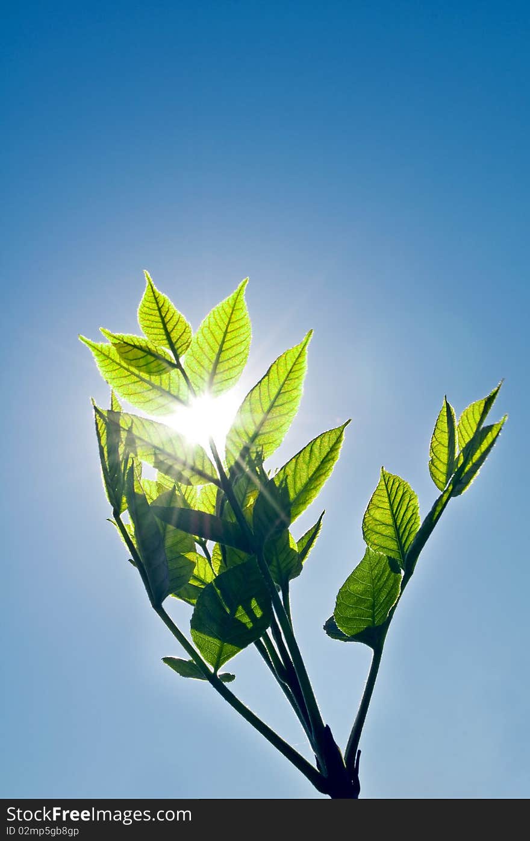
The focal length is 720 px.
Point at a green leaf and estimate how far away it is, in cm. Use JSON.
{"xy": [270, 408], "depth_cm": 34.2}
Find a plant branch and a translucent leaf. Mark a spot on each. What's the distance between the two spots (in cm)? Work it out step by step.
Plant branch: at (278, 611), depth ~ 30.7 cm
Translucent leaf: at (147, 538), depth ~ 30.8 cm
Offset in the image plane ~ 6.4 cm
Depth offset = 30.8 - 30.7 = 0.1 cm
Straight-line distance = sqrt(offset in the image plane**2 + depth offset**2) = sqrt(6.4**2 + 0.1**2) = 6.4 cm
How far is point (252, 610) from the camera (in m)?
0.308
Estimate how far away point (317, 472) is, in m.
0.334
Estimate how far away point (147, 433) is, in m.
0.342
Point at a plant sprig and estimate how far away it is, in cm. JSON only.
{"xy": [256, 512], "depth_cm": 32.0}
